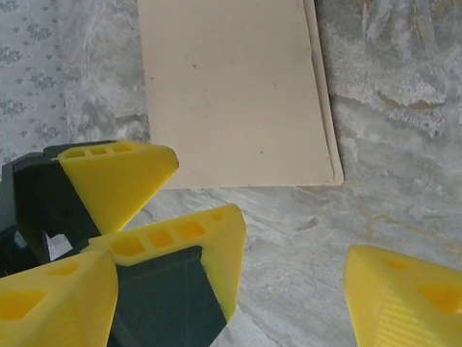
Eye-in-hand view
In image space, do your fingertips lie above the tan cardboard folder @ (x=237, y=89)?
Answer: No
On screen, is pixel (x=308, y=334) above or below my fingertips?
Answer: Below
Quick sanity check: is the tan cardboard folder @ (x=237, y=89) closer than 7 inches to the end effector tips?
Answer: No
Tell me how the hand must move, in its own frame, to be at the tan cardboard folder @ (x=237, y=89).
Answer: 0.4 inches to the right, 1.8 inches down and 9.8 inches forward
